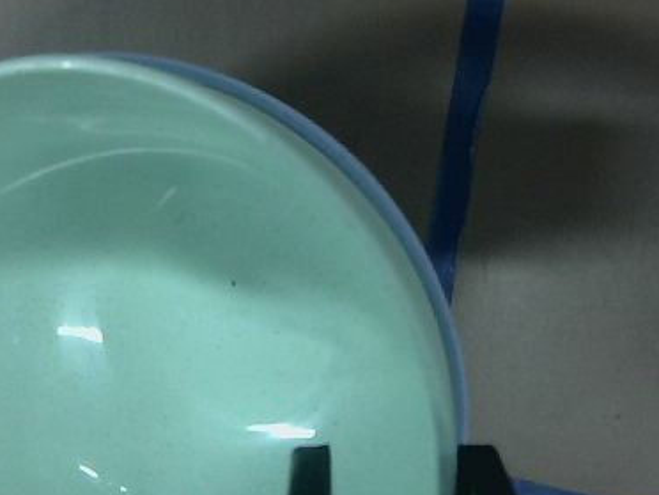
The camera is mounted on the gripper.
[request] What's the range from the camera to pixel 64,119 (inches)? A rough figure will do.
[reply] 8 inches
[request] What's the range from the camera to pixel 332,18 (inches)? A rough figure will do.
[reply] 9 inches
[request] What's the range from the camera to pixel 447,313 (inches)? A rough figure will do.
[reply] 7 inches
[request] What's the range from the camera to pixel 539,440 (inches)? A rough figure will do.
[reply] 10 inches
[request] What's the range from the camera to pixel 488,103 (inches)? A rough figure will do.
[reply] 9 inches
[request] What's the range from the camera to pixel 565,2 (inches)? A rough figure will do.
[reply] 9 inches
